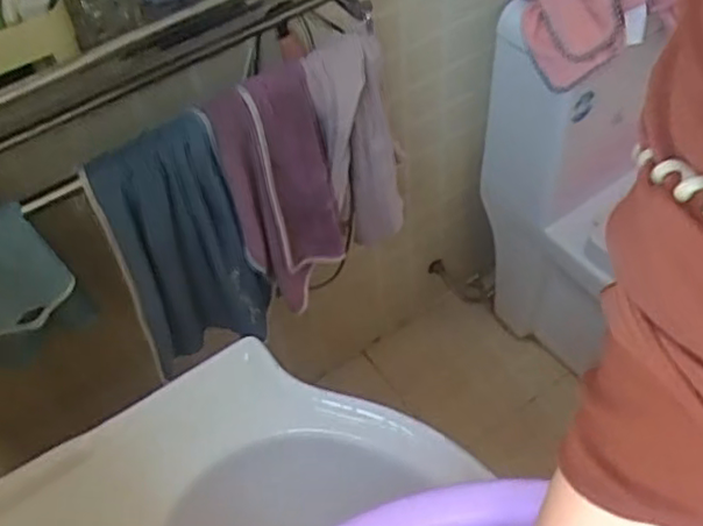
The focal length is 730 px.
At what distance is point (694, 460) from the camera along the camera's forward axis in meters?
0.222

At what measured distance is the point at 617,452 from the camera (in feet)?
0.797

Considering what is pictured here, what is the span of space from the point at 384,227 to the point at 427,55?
0.253m

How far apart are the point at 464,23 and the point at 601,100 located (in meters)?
0.220

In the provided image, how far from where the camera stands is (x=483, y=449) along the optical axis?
137.4 cm

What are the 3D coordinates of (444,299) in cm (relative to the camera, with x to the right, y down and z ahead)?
(18.9, 7.5, 149.0)

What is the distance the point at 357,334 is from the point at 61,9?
3.051 feet

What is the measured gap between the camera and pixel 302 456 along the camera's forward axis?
0.645 metres

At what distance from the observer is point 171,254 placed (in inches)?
32.07

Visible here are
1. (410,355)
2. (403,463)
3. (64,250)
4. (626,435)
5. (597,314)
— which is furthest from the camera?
(410,355)

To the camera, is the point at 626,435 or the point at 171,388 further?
the point at 171,388

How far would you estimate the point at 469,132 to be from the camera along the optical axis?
118.3 centimetres

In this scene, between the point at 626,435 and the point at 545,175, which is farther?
the point at 545,175

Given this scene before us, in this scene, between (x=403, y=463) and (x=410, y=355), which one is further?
(x=410, y=355)

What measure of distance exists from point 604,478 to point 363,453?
41.4cm

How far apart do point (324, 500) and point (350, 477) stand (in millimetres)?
33

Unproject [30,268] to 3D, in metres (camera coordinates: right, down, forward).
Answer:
(-0.318, 0.005, 0.722)

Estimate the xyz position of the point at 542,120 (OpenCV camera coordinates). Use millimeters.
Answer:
(262, -195, 998)

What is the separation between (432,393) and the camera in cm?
137.0

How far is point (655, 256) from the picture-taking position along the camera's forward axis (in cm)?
20.7

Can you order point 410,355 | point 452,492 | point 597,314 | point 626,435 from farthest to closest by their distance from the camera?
1. point 410,355
2. point 597,314
3. point 452,492
4. point 626,435

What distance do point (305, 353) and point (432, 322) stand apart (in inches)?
10.78

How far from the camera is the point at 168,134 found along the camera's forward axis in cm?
72.8
